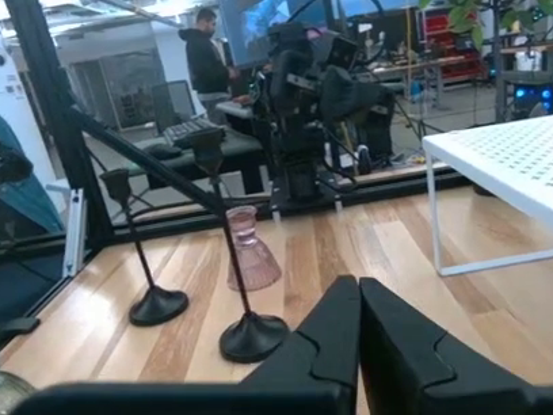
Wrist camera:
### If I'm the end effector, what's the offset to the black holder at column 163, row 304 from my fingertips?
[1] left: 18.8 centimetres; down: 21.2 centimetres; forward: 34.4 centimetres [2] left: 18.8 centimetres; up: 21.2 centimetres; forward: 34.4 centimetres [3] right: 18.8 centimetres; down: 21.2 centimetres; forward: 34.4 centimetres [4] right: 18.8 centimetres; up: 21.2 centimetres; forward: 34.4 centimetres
1

